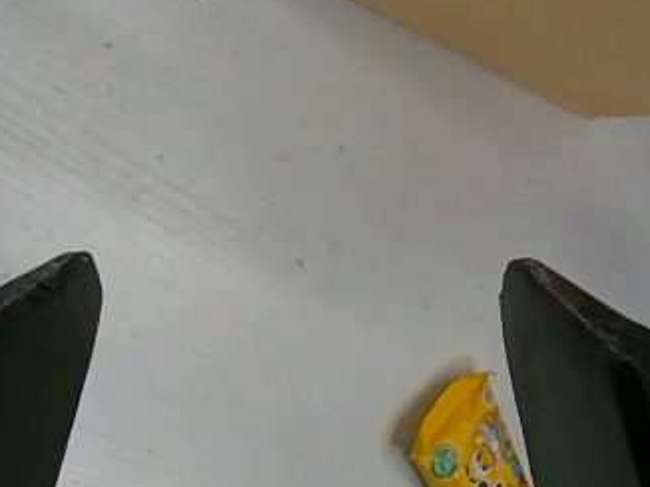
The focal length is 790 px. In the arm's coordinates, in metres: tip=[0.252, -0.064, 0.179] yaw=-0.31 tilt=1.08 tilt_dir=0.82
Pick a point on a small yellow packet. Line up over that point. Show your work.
Small yellow packet: pixel (465, 458)
Going straight down, the gripper lands at: (28, 248)
Error right in the image ≈ 0.203 m
Error up in the image ≈ -0.106 m
Image right, in the arm's axes = (cos(yaw), sin(yaw)) = (cos(-0.31), sin(-0.31)) = (0.952, -0.305)
Image up, in the arm's axes = (-sin(yaw), cos(yaw)) = (0.305, 0.952)
Move = error right · image right + error up · image up = 0.203 · (0.952, -0.305) + (-0.106) · (0.305, 0.952) = (0.161, -0.163) m
Goal = tip + move = (0.252, -0.064) + (0.161, -0.163) = (0.413, -0.227) m
Distance to move = √(0.161² + (-0.163)²) = 0.229 m
Lined up before moving (within 0.02 m)? 0.229 ≥ 0.02, so no
